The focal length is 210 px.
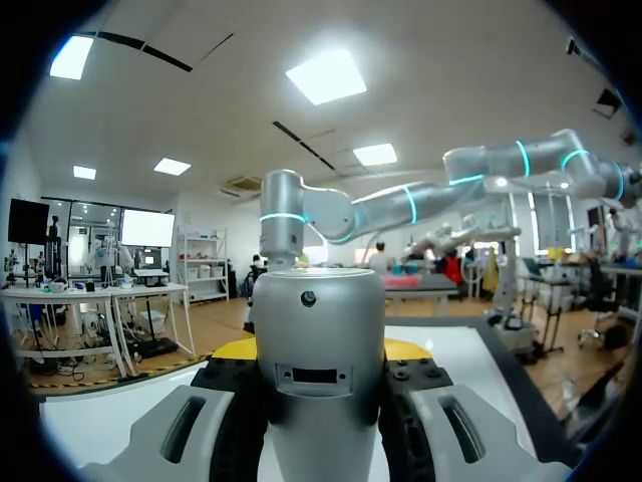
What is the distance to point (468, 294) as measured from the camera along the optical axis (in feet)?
12.695

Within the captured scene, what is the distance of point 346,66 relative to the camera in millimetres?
1316

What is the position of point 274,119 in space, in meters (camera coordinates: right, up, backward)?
(-0.620, 1.546, -2.179)

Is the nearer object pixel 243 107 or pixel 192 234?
pixel 243 107

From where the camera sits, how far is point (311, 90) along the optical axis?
1629 millimetres

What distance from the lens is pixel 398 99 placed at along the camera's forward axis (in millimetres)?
1801

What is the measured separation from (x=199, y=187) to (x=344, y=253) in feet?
12.576

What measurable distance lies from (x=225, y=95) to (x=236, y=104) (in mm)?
199

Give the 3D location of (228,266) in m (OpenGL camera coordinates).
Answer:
(-2.450, -0.463, -4.943)

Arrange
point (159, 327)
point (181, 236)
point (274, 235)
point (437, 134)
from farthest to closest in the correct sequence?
point (181, 236) > point (437, 134) > point (159, 327) > point (274, 235)

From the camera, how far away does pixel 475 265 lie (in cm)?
384.9

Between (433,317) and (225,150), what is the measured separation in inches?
129.48

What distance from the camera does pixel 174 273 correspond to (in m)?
3.836

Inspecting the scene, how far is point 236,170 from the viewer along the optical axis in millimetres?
3482

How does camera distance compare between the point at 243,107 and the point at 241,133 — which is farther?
the point at 241,133

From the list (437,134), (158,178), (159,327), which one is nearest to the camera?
(159,327)

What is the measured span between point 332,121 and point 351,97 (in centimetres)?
48.5

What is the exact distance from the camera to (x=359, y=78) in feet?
4.826

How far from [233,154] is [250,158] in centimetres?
30.8

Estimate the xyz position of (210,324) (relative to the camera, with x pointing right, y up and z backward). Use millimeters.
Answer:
(-1739, -1153, -2715)

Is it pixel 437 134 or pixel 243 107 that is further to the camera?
pixel 437 134

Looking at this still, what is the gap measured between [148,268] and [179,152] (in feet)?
6.305

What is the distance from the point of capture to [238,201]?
5236 mm
